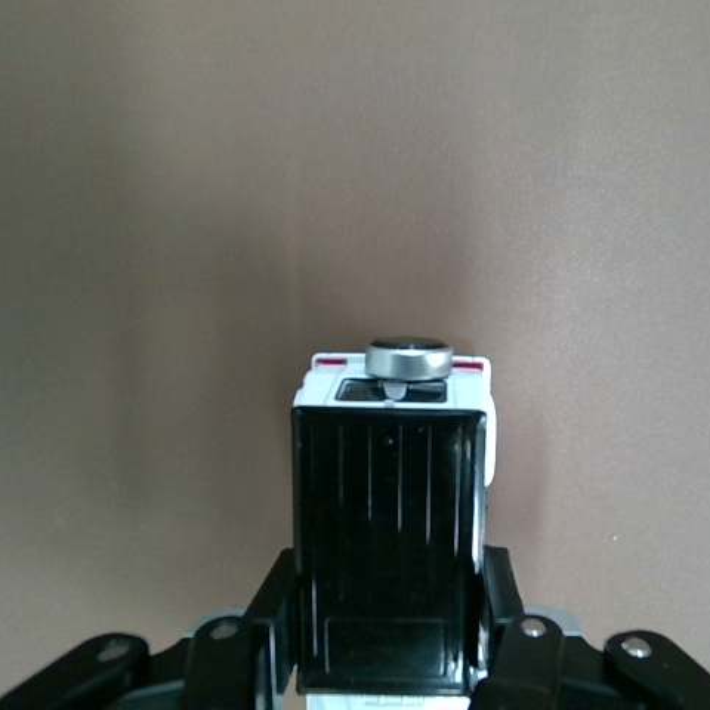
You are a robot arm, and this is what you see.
Measure the round silver knob @ (x=392, y=358) for me, longest side. Answer in millimeters. Tell me briefly.
Around 20 millimetres long.

What distance separates the round silver knob @ (x=392, y=358) from the camera in millimeters? Tell me briefly.
Estimated at 129 millimetres.

